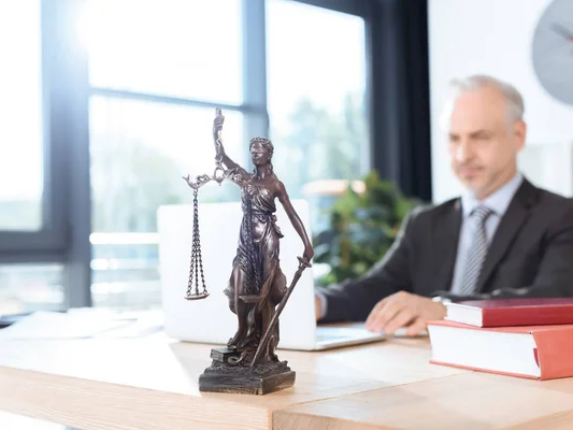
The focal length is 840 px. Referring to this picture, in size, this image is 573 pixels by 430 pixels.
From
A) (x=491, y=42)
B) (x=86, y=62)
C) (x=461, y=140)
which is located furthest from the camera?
(x=491, y=42)

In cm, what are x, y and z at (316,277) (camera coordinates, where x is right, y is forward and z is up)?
(17, 471, -35)

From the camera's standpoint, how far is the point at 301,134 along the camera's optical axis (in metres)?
4.73

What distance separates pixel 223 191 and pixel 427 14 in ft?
6.62

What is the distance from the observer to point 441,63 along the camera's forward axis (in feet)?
15.6

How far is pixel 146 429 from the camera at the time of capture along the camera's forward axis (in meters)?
1.11

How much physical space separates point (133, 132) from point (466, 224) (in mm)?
1976

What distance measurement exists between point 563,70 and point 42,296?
2718 millimetres

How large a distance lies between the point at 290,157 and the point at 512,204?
93.6 inches

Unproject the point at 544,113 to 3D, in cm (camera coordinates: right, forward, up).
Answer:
(129, 420, 51)

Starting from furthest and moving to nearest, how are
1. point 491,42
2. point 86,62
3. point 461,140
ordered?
point 491,42 → point 86,62 → point 461,140

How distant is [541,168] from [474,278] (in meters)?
2.02

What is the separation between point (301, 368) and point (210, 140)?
3059 mm

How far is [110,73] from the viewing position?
12.8ft

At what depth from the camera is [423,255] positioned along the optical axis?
260 centimetres

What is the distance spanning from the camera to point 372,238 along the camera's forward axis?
440 cm

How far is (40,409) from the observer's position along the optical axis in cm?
131

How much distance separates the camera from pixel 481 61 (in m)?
4.55

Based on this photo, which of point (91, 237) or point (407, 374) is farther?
point (91, 237)

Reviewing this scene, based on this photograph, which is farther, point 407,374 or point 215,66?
point 215,66

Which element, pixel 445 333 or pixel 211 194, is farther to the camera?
pixel 211 194

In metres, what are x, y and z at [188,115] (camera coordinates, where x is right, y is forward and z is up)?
(-0.49, 4.17, 0.49)

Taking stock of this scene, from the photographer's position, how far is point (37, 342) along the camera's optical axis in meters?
1.67
